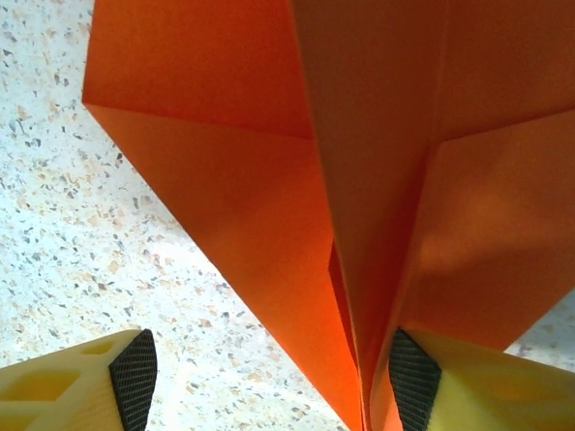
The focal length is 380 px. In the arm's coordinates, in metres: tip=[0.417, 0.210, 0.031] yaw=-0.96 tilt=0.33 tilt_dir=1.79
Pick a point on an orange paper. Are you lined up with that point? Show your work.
Orange paper: at (356, 136)
Going straight down, the gripper lands at: (288, 313)
Error right in the image ≈ 0.016 m
Error up in the image ≈ 0.052 m
Image right, in the arm's axes = (cos(yaw), sin(yaw)) = (cos(-0.96), sin(-0.96)) = (0.574, -0.819)
Image up, in the arm's axes = (-sin(yaw), cos(yaw)) = (0.819, 0.574)
Move = error right × image right + error up × image up = 0.016 × (0.574, -0.819) + 0.052 × (0.819, 0.574) = (0.052, 0.017) m
New position = tip + move = (0.417, 0.210) + (0.052, 0.017) = (0.469, 0.227) m
Length of the move = √(0.052² + 0.017²) = 0.055 m
Lined up (within 0.02 m)? 0.055 ≥ 0.02, so no
